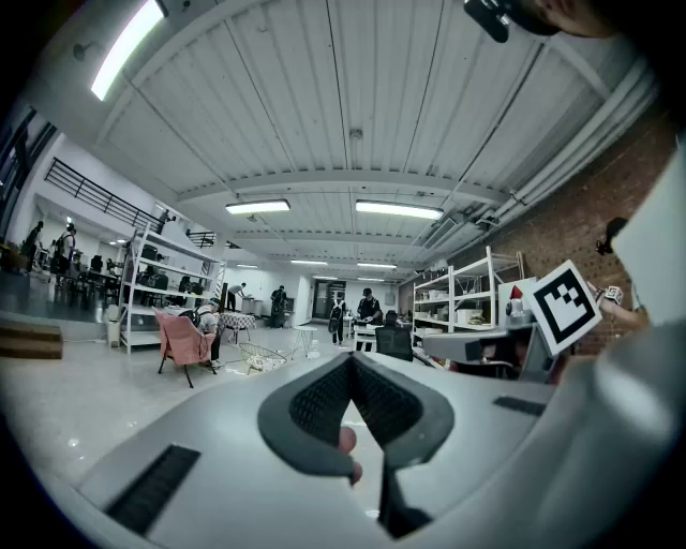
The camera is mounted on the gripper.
How far off is the spot at <228, 235> from whoever took this picture? A rough figure will do. Don't use digits.
three hundred ninety-six centimetres
Let me know whether the spot at <461, 258> is farther from the camera than 540 centimetres. Answer yes or no.
no
Range to the spot at <219, 237>? A rough figure will do. Don't use digits.
three hundred sixty-nine centimetres
Guess how far the spot at <291, 352> is from the lens. A rough figure will do. Don't use digits.
three hundred thirty-eight centimetres
